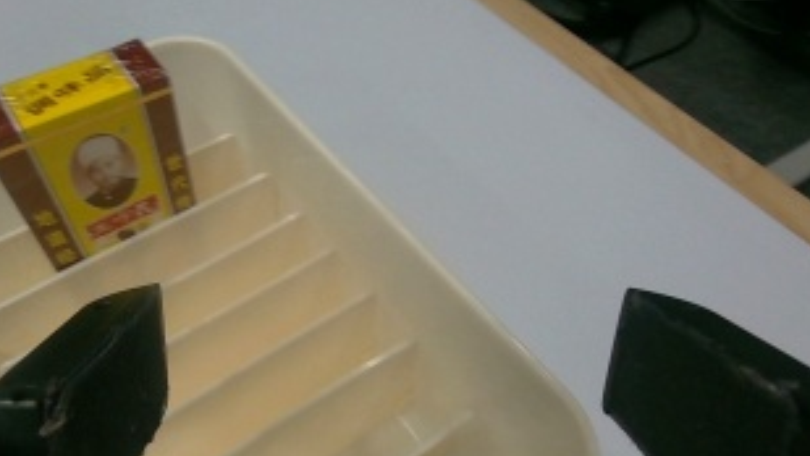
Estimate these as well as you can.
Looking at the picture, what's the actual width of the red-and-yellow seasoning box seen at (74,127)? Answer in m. Around 0.057 metres across.
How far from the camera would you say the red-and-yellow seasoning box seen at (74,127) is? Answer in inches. About 6.7 inches from the camera.
